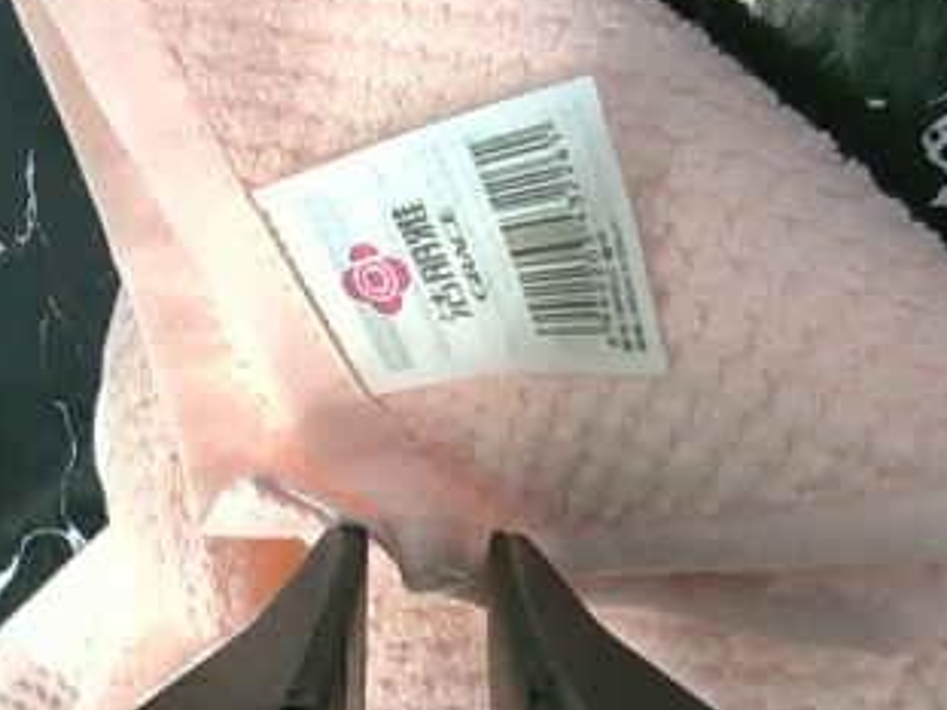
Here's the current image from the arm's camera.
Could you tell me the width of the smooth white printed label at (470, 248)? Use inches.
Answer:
I'd put it at 1.1 inches.
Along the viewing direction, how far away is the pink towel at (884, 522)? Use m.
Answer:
Approximately 0.121 meters.
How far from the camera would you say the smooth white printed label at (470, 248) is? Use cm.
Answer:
Somewhere near 13.2 centimeters.
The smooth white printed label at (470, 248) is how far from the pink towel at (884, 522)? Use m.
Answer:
Approximately 0.052 meters.
